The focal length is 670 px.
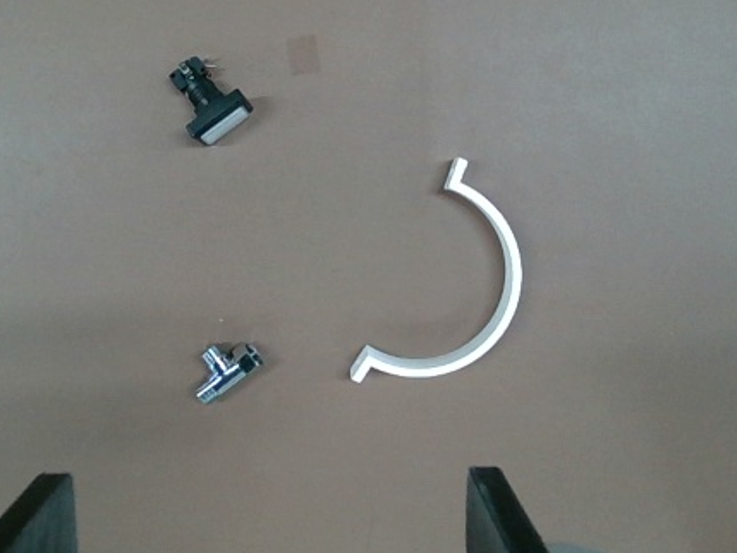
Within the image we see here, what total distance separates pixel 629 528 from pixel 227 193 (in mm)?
434

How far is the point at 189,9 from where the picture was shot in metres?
0.506

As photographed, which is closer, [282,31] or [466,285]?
[282,31]

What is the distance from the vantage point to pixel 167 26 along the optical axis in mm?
507

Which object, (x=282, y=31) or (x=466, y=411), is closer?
(x=282, y=31)

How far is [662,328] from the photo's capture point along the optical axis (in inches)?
22.15

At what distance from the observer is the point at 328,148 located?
52.7 cm

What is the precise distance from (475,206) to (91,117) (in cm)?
31.7

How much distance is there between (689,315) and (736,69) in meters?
0.199

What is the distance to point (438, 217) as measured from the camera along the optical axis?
54.0 centimetres

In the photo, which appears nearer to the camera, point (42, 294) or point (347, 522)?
point (42, 294)

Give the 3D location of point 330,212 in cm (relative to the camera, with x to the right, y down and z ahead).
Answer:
(-3.1, -5.2, 53.4)

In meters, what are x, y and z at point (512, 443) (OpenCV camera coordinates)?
(0.118, 0.137, 0.569)

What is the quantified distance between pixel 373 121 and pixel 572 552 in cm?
39.6

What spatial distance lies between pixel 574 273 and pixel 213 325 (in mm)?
296

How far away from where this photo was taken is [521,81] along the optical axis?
529 mm

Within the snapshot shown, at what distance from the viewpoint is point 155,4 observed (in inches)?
19.83

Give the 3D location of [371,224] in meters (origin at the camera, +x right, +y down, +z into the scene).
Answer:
(0.002, -0.043, 0.538)

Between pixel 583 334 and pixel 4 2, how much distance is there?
1.768ft

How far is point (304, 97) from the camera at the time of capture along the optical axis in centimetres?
52.1

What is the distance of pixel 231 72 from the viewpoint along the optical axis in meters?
0.515
